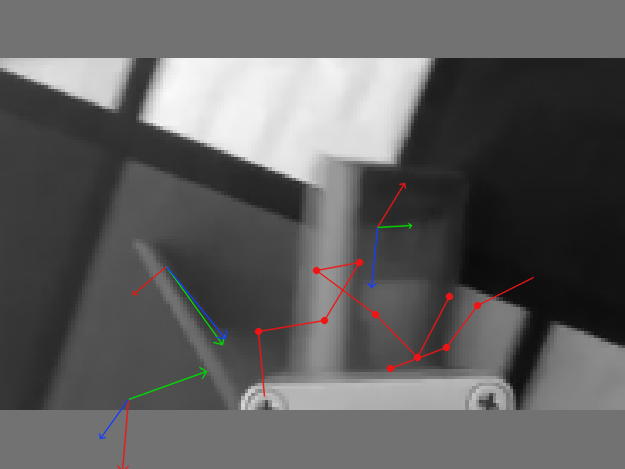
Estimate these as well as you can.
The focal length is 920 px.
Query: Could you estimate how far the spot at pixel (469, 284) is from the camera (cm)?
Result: about 41.2 centimeters
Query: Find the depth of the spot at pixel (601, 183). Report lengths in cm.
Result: about 40.3 centimeters
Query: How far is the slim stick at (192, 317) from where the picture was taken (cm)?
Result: about 42.8 centimeters
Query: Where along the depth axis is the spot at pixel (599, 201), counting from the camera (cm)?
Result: about 40.4 centimeters
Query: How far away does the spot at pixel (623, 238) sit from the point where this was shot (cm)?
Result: about 40.4 centimeters
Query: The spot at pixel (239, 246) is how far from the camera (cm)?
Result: about 42.7 centimeters
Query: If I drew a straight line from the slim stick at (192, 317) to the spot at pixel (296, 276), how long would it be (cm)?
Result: about 5.1 centimeters
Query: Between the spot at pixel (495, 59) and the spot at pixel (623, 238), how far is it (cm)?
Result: about 9.9 centimeters
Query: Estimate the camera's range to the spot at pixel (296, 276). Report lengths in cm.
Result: about 42.7 centimeters
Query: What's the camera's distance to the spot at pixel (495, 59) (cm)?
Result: about 40.4 centimeters
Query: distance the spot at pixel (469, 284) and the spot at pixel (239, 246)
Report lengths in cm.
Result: about 10.7 centimeters
